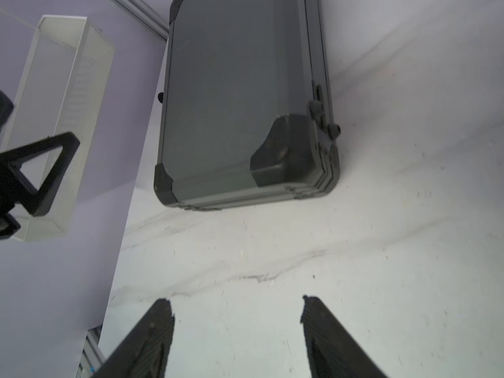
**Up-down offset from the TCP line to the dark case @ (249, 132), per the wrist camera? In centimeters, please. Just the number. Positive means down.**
-3.1

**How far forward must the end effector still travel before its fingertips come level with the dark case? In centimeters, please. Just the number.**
14.6

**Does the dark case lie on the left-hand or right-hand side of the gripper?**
right

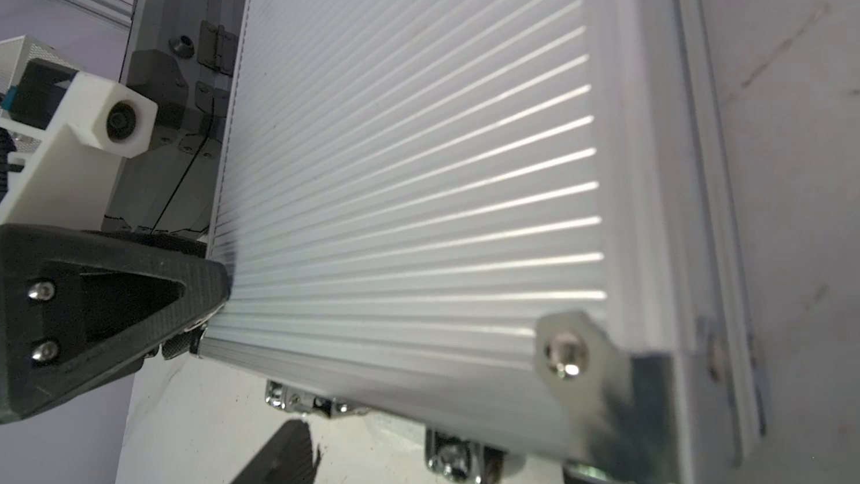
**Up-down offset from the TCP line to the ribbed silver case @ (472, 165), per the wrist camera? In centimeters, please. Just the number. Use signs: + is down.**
-6.2

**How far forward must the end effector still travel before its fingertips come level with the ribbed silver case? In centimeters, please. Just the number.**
1.2

